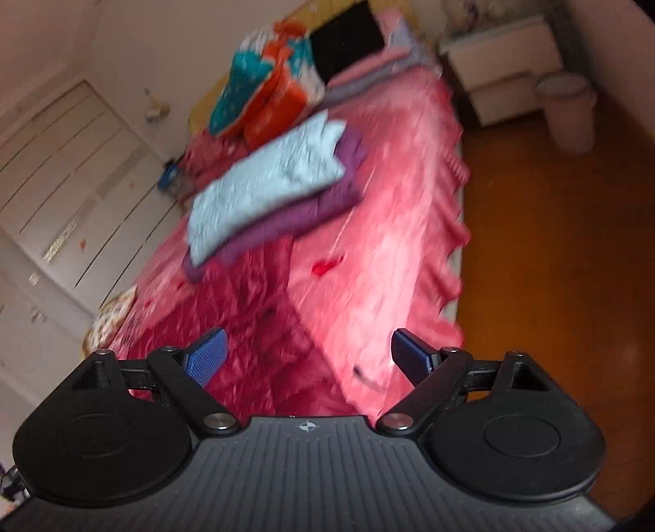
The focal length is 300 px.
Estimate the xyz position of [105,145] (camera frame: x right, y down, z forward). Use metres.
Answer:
(-2.191, -1.242, 2.340)

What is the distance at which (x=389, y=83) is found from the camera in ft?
3.724

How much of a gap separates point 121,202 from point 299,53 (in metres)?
2.200

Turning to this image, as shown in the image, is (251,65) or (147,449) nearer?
(147,449)

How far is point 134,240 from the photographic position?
8.184 feet

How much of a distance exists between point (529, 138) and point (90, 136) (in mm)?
3572

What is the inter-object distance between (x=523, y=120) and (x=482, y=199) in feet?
2.002

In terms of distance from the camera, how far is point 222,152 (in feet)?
5.301

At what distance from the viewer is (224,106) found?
128.2cm

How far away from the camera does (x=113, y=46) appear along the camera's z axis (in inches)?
62.75

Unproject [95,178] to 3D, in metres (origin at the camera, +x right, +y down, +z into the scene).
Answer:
(-2.169, -0.861, 2.248)

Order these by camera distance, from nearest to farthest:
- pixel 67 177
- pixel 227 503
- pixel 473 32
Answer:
pixel 227 503 < pixel 473 32 < pixel 67 177

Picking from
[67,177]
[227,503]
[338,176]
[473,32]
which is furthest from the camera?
[67,177]

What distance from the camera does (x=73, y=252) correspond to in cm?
201.7

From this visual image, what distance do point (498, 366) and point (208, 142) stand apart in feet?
5.963

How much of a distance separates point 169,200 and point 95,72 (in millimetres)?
1608

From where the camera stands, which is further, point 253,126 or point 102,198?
point 102,198

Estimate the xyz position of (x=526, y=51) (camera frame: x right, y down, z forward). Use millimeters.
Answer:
(870, -913, 807)

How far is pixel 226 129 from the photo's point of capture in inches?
54.80

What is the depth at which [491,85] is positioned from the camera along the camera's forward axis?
39.52 inches

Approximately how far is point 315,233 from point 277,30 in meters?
1.538

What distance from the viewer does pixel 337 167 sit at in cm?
59.7

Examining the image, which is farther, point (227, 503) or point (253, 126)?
point (253, 126)
